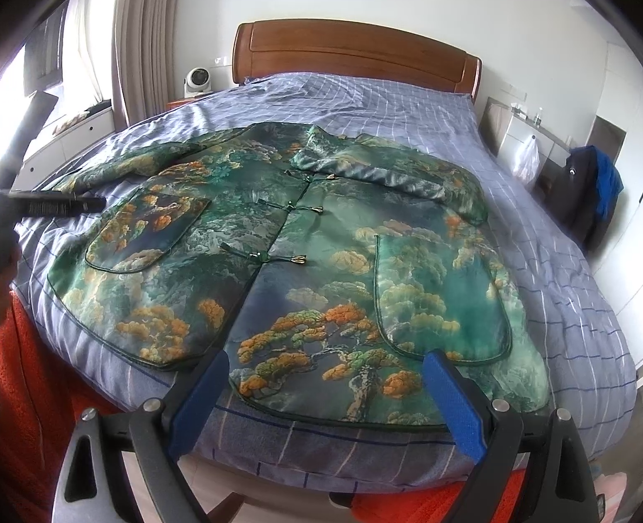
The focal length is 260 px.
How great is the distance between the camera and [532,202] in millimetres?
521

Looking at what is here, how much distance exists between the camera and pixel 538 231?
15.87 inches

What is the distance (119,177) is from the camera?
1.209 feet

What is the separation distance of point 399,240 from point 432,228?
70 mm

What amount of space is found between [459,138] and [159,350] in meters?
1.280

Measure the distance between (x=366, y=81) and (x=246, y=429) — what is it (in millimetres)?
1816

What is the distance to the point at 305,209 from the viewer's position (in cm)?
29.6

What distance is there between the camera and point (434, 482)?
15.2 centimetres

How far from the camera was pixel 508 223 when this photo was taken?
1.353 ft

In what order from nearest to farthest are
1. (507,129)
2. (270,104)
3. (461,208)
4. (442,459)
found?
(442,459)
(461,208)
(270,104)
(507,129)

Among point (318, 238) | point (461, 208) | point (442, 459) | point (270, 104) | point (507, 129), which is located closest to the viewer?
point (442, 459)

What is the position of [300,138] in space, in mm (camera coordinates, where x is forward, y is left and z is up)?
(510, 45, 270)

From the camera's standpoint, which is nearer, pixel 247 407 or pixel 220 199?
pixel 247 407

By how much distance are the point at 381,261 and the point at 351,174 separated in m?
0.186

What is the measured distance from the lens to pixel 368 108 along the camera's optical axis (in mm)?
1103

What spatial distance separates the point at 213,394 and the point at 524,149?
2038mm

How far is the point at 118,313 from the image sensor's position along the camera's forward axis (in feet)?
0.532

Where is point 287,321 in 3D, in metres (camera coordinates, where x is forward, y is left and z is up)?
(0.182, 0.025, -0.044)

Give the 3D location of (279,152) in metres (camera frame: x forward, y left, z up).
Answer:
(0.449, 0.080, 0.208)

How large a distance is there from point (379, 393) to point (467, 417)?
93 millimetres

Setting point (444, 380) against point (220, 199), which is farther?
point (220, 199)

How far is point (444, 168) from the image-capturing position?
15.47 inches

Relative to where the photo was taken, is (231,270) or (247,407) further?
(231,270)
